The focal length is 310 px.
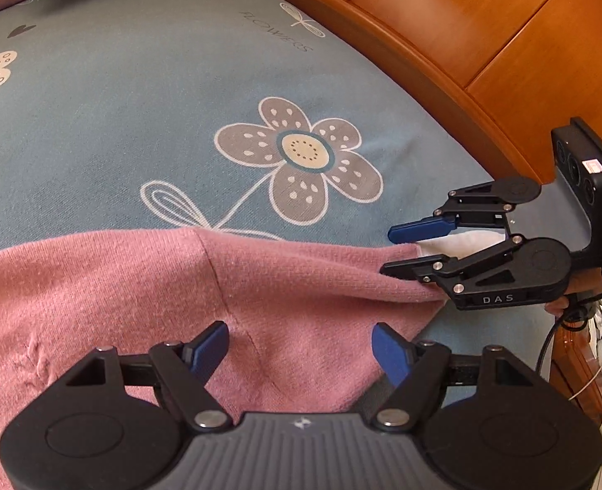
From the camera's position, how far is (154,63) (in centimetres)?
25.1

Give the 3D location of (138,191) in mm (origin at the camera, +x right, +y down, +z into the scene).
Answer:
(-110, -37, 188)

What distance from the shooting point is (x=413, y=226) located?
25.3 centimetres

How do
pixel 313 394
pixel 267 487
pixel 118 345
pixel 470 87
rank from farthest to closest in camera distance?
pixel 470 87
pixel 313 394
pixel 118 345
pixel 267 487

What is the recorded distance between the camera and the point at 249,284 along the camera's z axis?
0.170 metres

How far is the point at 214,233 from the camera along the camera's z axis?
176 mm

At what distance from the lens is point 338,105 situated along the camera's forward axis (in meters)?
0.342

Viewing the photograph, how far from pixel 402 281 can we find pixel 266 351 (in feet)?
0.378

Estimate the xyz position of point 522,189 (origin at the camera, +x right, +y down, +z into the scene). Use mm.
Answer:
(188, -49, 212)

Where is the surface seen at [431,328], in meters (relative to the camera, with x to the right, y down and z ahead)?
(0.110, 0.070, 0.240)

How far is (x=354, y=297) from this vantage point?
0.669 feet

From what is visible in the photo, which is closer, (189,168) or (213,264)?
(213,264)

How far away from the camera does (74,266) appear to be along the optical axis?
14.0cm

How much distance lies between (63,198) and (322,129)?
248mm

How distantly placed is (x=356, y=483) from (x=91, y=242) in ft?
0.573

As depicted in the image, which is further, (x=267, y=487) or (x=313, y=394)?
(x=313, y=394)

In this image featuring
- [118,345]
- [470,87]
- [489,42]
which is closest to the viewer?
[118,345]

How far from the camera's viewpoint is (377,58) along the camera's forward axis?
470 mm

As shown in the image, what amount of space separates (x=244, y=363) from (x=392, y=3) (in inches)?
22.46

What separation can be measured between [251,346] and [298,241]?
81mm

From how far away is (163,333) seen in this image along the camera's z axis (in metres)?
0.149

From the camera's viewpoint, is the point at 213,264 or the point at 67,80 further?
the point at 67,80

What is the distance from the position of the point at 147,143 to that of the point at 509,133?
0.529 m
